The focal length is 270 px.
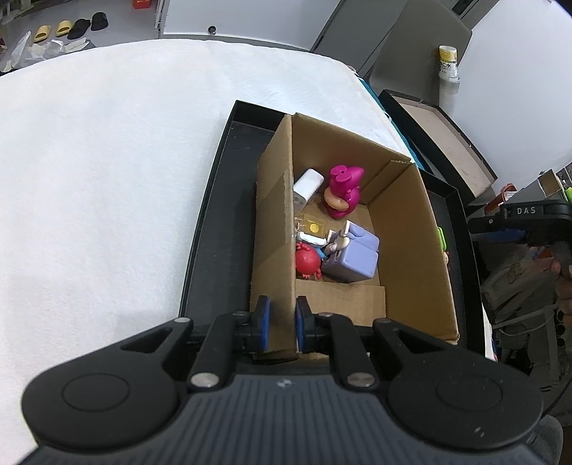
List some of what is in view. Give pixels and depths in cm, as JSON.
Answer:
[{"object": "brown cardboard box", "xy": [410, 229], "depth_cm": 26.1}]

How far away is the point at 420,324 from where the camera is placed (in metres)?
0.213

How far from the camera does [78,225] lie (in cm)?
20.5

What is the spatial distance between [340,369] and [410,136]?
0.654 meters

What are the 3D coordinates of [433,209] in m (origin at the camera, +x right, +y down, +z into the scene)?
(0.271, -0.052, 0.422)

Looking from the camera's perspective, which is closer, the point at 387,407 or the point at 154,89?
the point at 387,407

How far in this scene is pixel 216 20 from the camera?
1.046 meters

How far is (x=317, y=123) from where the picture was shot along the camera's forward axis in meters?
0.231

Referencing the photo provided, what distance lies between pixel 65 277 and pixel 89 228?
0.054 metres

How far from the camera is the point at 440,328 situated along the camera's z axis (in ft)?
0.626

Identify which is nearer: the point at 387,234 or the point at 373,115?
the point at 387,234

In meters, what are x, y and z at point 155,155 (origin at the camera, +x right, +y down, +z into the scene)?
(-0.146, -0.095, 0.269)

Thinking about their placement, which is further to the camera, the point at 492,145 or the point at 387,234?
the point at 492,145

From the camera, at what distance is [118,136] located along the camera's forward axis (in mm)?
260

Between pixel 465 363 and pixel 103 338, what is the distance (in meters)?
0.242

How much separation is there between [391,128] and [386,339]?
0.514m

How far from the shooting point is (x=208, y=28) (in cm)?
108.0

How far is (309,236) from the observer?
249 mm
